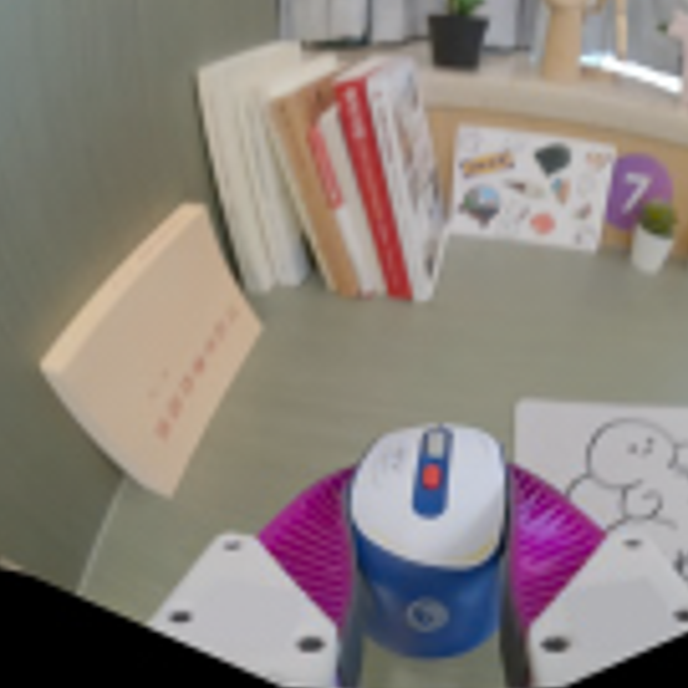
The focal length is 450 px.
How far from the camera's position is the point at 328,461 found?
1.172 feet

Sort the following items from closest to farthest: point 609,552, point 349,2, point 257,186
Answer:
point 609,552
point 257,186
point 349,2

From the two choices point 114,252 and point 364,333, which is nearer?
point 114,252

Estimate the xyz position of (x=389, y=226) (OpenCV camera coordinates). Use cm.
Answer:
(4.4, -11.6, 43.2)

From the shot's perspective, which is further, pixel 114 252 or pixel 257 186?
pixel 257 186

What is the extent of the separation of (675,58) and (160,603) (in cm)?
117.6

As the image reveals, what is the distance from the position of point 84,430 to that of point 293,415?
0.612 feet

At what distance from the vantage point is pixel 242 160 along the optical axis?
41.9 centimetres

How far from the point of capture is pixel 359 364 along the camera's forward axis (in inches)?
16.94

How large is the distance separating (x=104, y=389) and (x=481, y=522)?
0.906 ft

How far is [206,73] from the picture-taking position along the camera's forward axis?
35.6 centimetres

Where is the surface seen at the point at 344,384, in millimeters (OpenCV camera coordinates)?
(-1, 38, 414)

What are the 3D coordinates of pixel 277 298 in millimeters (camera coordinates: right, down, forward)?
(-78, -52, 514)

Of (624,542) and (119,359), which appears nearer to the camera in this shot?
(624,542)

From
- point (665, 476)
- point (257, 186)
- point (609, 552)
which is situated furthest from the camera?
point (257, 186)

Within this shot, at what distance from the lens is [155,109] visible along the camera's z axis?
0.319 meters

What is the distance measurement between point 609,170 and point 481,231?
0.195 metres

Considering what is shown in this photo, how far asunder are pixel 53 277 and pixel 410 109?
1.255 feet

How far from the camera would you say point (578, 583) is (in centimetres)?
7.4

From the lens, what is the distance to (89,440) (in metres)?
0.310

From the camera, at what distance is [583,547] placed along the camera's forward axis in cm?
8.7

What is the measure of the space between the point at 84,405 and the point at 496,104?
0.536 m

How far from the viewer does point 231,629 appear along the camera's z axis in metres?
0.072
